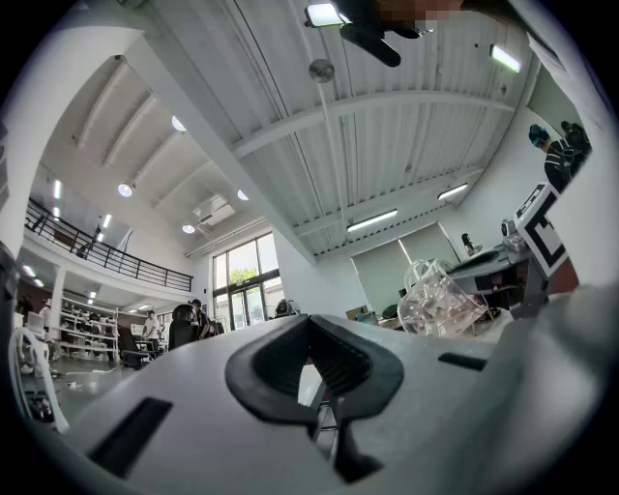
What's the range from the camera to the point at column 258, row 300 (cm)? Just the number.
510.6
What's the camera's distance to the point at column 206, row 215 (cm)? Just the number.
458.1
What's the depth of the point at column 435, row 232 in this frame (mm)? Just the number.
4050
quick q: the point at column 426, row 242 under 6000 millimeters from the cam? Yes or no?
Yes
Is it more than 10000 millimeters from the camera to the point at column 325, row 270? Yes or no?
No
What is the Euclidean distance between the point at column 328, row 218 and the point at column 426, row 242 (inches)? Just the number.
146.0
